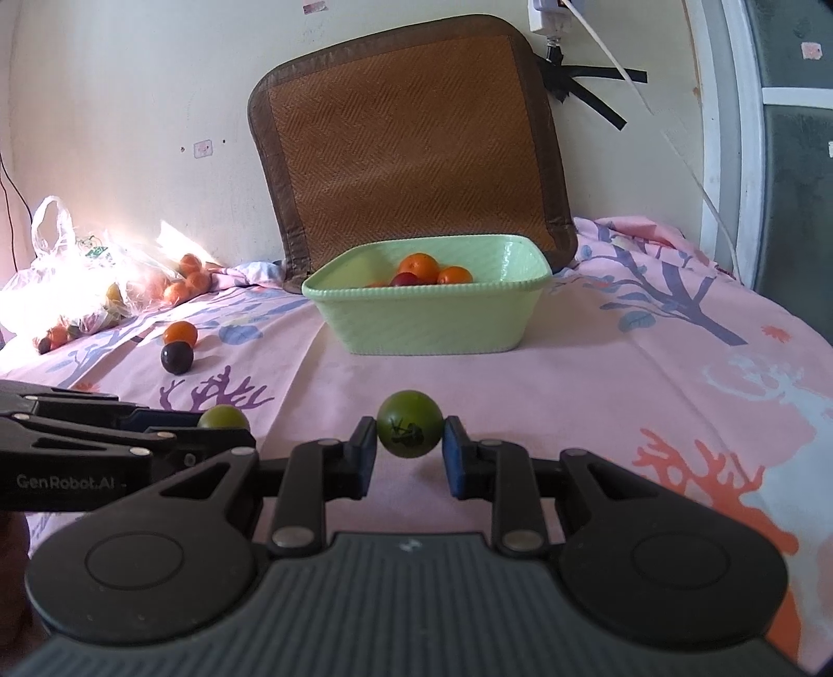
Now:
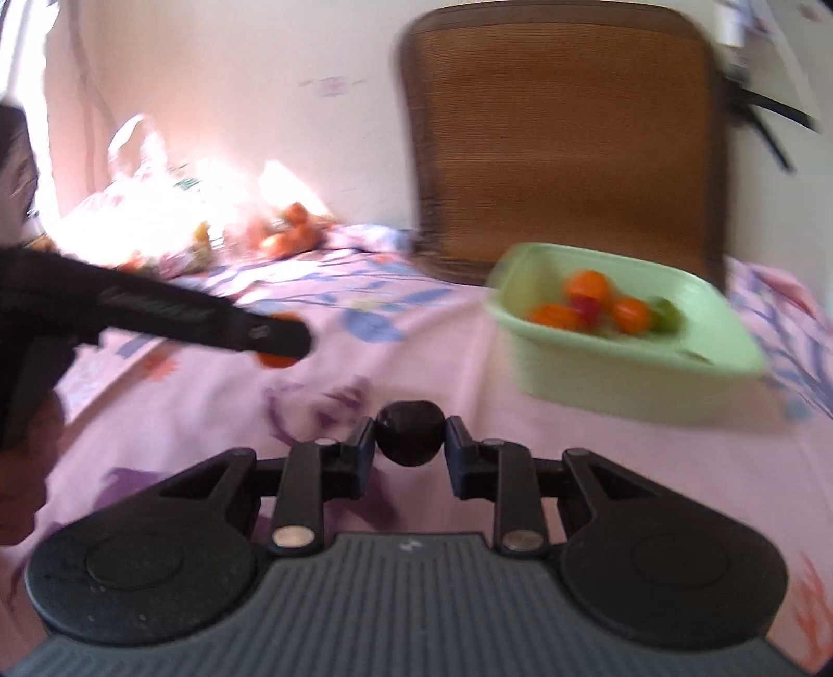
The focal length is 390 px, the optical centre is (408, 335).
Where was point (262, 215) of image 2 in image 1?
[161, 269]
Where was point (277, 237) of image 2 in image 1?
[174, 286]
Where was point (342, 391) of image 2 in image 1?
[214, 377]
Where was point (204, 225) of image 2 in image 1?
[114, 286]
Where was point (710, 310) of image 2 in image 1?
[526, 257]
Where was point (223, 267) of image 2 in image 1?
[132, 318]
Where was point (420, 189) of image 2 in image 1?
[284, 223]
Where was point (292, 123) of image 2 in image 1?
[175, 186]
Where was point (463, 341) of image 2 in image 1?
[310, 329]
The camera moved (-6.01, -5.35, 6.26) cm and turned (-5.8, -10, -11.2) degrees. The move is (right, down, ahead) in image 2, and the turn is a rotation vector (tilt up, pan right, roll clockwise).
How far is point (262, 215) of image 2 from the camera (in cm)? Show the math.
In image 1: (161, 269)
Lens distortion: too large to triangulate
Estimated depth ≈ 46.2 cm
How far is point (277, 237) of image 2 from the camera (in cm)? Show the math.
In image 1: (174, 286)
Lens distortion: too large to triangulate
Estimated depth ≈ 45.8 cm
